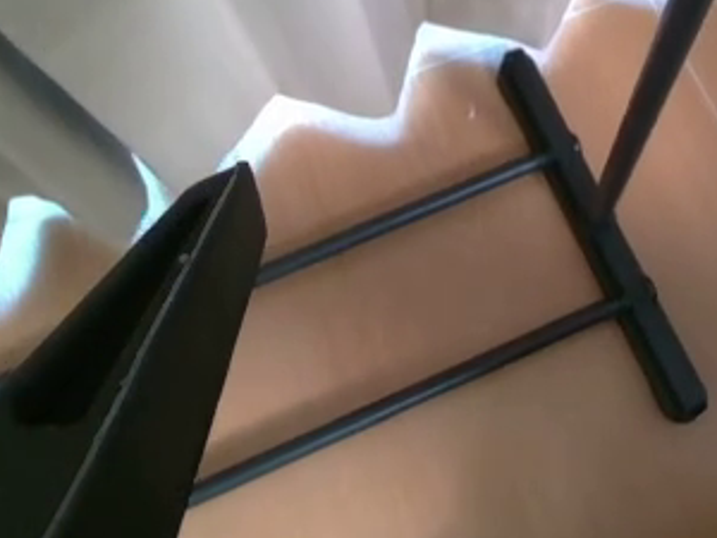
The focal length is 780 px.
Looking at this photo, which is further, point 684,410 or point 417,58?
point 417,58

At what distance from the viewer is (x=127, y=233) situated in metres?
0.788

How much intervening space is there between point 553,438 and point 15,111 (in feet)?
1.666

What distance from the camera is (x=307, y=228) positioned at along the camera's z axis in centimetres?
81.2

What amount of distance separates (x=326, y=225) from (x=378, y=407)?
0.193 meters

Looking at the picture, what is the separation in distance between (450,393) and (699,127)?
15.02 inches

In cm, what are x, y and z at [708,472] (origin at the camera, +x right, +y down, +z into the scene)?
(31.8, 18.7, 68.4)

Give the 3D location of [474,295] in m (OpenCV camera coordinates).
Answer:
(0.114, 0.025, 0.764)

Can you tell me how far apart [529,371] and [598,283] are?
111mm

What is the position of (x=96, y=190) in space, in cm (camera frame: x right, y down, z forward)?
(-21.7, -6.8, 70.6)

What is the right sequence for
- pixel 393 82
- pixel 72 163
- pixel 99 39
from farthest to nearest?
pixel 393 82
pixel 72 163
pixel 99 39

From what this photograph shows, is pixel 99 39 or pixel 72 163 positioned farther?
pixel 72 163

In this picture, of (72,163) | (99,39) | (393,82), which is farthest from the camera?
(393,82)

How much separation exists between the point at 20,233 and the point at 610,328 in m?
0.588

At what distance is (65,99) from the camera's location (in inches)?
23.75

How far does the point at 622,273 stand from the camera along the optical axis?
715mm

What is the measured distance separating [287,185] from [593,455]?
404mm

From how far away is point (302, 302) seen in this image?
2.588ft

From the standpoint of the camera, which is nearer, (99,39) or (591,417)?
(99,39)

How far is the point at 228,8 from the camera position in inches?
25.56

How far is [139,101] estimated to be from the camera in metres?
0.637

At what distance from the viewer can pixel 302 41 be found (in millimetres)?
676

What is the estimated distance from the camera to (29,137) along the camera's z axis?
604mm
